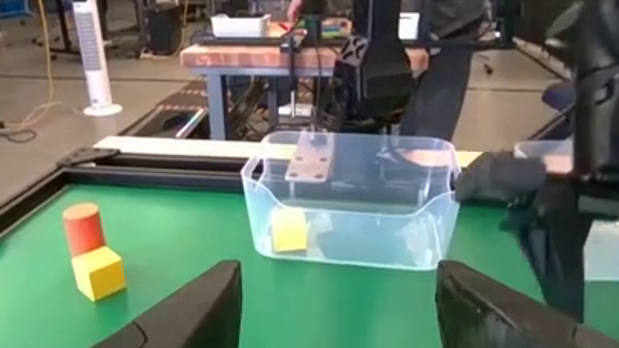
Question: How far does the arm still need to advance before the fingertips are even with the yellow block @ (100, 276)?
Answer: about 0.258 m

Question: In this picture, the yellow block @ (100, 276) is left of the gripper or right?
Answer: left

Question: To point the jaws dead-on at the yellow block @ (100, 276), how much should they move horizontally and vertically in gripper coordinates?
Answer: 0.172 m left, 0.141 m down

